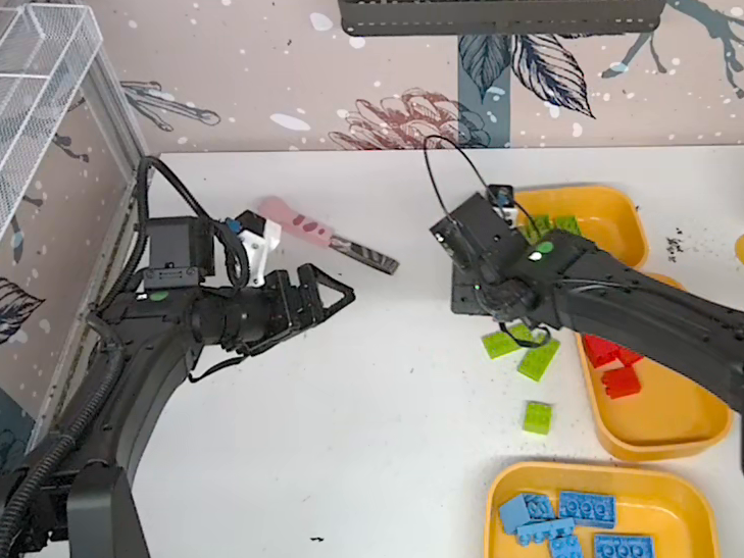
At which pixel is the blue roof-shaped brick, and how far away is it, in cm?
(517, 510), 83.1 cm
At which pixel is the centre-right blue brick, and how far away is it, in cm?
(615, 551), 81.3 cm
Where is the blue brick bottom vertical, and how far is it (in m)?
(538, 531), 0.823 m
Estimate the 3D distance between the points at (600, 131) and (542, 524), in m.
0.685
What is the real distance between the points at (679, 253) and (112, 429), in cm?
84.9
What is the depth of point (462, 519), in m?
0.864
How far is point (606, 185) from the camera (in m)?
1.217
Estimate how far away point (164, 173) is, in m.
0.794
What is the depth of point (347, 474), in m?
0.897
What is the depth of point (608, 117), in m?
1.253
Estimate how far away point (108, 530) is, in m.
0.433
